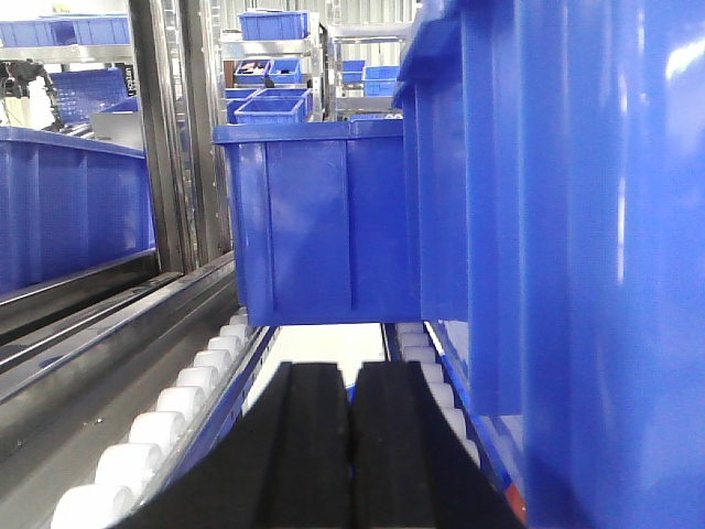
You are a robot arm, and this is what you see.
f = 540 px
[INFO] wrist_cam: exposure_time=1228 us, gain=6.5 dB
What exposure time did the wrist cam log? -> The logged exposure time was 1228 us.
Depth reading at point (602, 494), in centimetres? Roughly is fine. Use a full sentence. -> In this image, the depth of point (602, 494) is roughly 14 cm.
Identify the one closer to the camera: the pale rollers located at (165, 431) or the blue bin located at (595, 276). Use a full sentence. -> Measured from the camera, the closer of the pale rollers located at (165, 431) and the blue bin located at (595, 276) is the blue bin.
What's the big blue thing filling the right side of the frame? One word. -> Bin
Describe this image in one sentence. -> A low view along a flow rack with white rollers, with blue plastic bins ahead and to the sides, metal posts on the left, and dark gripper jaws at the bottom.
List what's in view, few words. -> Blue bins, white rollers, metal posts and rails, dark gripper jaws
